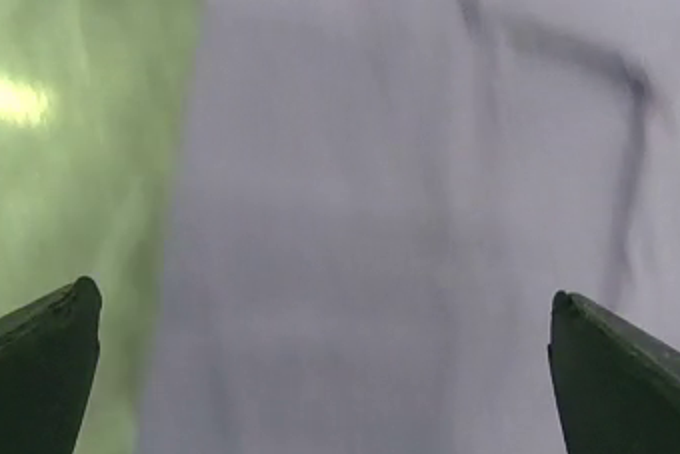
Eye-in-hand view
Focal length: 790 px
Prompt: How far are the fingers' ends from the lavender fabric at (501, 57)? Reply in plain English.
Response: Straight-line range from the fingertips to the lavender fabric: 173 millimetres.

